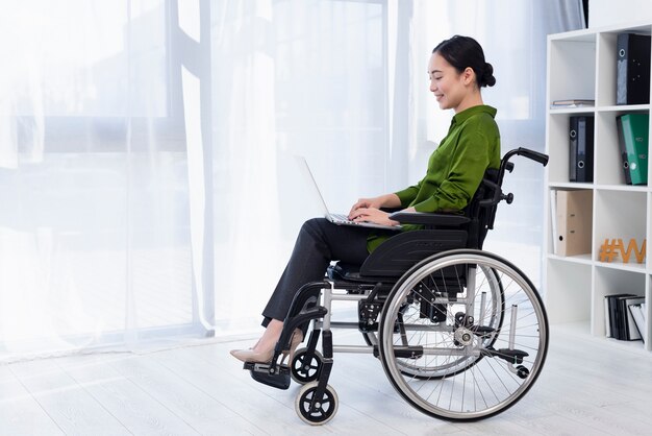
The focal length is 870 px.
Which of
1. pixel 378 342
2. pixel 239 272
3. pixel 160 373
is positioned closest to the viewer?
pixel 378 342

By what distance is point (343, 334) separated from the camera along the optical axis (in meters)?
3.44

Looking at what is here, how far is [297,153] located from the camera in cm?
346

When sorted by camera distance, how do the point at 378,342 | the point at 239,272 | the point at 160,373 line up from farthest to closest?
the point at 239,272 → the point at 160,373 → the point at 378,342

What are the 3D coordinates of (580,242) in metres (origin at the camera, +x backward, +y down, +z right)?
(-3.51, 0.10, 1.03)

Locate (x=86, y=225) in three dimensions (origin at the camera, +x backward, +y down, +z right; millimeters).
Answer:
(-3123, 28, -858)

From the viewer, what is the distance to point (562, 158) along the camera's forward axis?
3.50 m

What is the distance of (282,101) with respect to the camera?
3416 millimetres

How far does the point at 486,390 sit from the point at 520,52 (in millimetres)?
1814

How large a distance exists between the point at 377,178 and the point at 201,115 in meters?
0.82

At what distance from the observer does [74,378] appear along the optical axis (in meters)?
2.82

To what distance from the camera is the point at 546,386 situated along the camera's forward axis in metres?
2.69

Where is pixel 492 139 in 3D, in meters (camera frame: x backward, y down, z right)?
(-2.39, -0.22, 0.46)

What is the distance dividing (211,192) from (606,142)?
4.94 feet

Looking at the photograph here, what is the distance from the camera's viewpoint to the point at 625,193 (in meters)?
3.36

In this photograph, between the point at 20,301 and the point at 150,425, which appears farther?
the point at 20,301

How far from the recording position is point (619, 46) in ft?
10.5

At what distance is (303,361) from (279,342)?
11.5 inches

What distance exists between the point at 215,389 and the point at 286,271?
506 mm

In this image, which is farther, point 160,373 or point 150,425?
point 160,373

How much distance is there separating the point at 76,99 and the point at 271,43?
0.78 meters

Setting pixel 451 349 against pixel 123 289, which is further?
pixel 123 289

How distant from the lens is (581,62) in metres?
3.55
